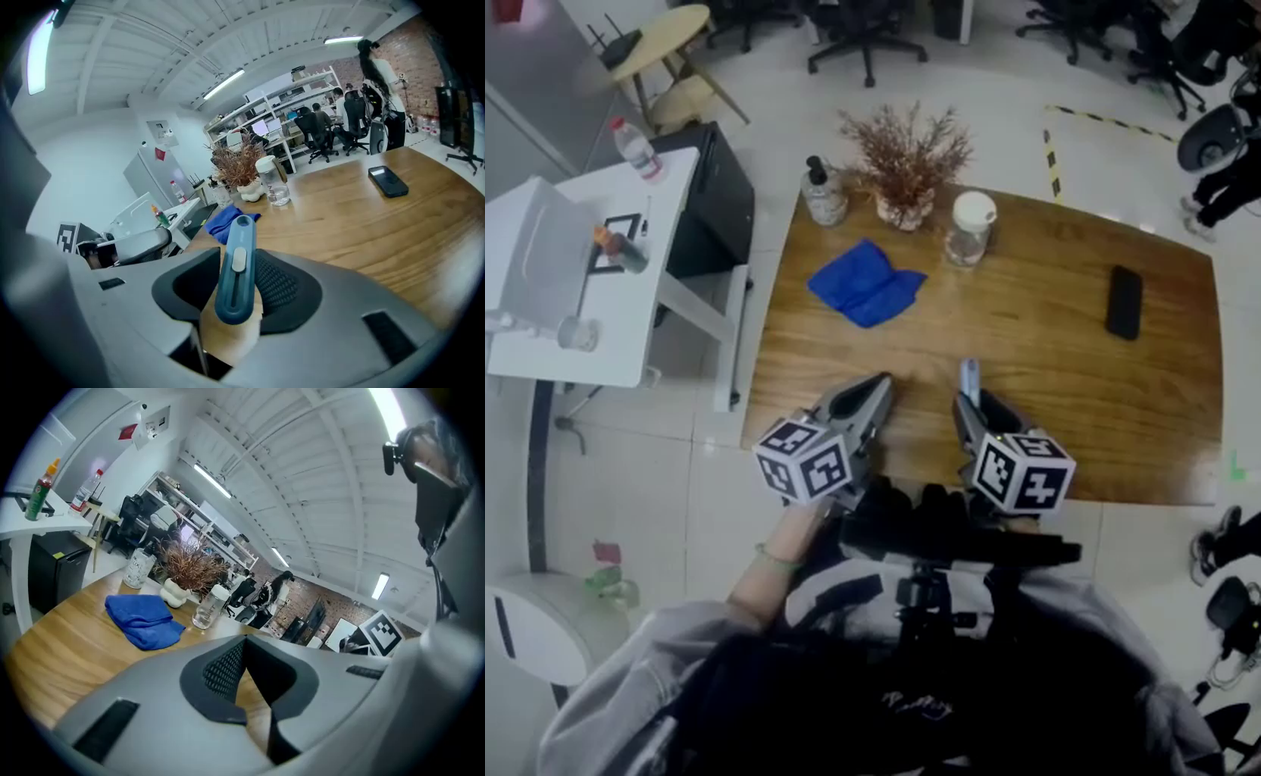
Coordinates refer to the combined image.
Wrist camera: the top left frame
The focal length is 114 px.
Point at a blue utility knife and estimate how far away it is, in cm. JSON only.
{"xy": [237, 258], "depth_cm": 10.4}
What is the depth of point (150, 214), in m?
0.71
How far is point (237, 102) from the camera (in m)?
3.23
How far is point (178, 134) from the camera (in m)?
2.21
